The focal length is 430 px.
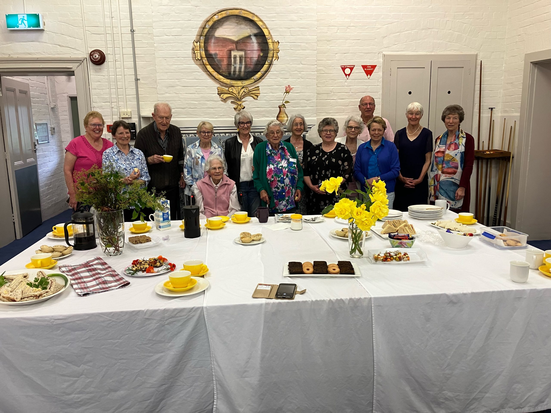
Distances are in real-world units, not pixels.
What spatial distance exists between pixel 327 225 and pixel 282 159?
1.26 metres

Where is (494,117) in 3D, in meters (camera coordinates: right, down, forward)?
(2.93, -1.19, 5.71)

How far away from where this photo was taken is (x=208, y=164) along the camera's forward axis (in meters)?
3.71

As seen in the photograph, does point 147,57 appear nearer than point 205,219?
No

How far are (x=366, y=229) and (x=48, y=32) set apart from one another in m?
4.70

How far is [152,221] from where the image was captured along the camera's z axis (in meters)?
3.10

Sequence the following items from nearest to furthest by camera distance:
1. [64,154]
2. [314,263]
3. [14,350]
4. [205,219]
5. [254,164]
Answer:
[14,350], [314,263], [205,219], [254,164], [64,154]

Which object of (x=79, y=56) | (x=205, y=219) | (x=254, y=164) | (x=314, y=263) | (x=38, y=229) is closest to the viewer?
(x=314, y=263)

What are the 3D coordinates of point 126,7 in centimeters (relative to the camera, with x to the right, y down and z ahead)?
(-176, -234, 503)

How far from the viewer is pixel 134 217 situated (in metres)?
2.38

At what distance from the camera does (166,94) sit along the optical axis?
16.6ft

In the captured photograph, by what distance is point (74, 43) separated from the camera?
5.02 metres

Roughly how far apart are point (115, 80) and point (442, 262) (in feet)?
14.5

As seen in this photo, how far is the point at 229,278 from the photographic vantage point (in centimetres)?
198

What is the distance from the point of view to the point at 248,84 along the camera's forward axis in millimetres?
5180

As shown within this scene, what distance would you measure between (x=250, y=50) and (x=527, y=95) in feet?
11.2

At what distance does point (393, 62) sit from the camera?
5.45m

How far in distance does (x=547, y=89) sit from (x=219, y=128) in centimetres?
398

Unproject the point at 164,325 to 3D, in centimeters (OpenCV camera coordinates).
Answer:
(-44, 48, 171)

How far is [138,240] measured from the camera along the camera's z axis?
2.53 meters

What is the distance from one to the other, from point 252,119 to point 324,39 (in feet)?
5.02

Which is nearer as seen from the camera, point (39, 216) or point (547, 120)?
point (547, 120)

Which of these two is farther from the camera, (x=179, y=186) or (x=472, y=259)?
(x=179, y=186)
